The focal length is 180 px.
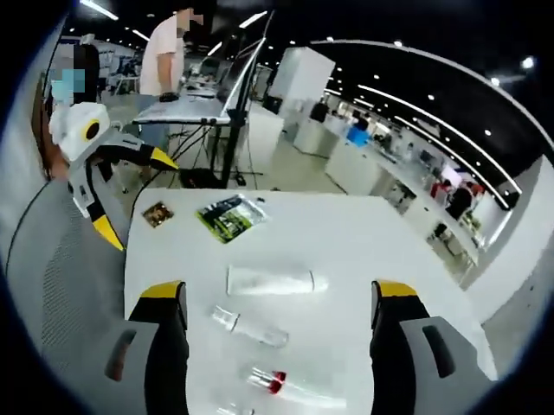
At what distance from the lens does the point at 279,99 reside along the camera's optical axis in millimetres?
3871

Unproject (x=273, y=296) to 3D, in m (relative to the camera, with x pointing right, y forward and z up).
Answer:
(-0.009, 0.299, -0.167)

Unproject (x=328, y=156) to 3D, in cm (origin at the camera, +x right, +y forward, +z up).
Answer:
(113.7, 395.9, 109.1)

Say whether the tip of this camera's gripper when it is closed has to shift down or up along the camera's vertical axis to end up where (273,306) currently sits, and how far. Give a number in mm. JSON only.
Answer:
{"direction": "down", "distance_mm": 123}

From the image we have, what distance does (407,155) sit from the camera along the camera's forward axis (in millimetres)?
4315

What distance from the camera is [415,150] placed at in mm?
4077

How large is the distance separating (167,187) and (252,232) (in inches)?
56.39

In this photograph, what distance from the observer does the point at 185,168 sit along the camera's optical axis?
5.773ft

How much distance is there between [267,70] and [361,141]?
3.489 metres

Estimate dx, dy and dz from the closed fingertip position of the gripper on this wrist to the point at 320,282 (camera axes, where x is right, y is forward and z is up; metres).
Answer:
(0.079, 0.231, -0.112)

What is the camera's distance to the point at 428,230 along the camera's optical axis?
163.6cm

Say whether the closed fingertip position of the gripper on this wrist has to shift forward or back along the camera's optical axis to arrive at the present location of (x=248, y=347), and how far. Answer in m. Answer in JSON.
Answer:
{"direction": "forward", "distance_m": 0.082}

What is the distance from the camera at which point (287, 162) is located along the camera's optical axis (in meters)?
3.010

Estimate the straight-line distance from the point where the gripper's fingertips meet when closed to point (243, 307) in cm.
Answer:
19.2

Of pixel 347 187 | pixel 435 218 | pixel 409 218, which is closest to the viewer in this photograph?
pixel 435 218

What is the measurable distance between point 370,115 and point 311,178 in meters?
3.722

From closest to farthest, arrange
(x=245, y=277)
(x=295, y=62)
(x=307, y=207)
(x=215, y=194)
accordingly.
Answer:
1. (x=245, y=277)
2. (x=215, y=194)
3. (x=307, y=207)
4. (x=295, y=62)

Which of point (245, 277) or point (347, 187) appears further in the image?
point (347, 187)

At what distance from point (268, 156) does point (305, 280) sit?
77.21 inches

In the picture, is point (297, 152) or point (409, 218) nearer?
point (409, 218)

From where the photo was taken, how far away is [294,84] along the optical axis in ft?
11.862

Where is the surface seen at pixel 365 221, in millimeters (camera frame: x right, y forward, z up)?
(338, 651, -69)

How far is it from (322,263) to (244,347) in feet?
0.860

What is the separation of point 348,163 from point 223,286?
9.520 feet

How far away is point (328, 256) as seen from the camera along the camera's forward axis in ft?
1.422

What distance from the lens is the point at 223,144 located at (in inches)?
82.19

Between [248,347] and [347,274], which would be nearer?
[248,347]
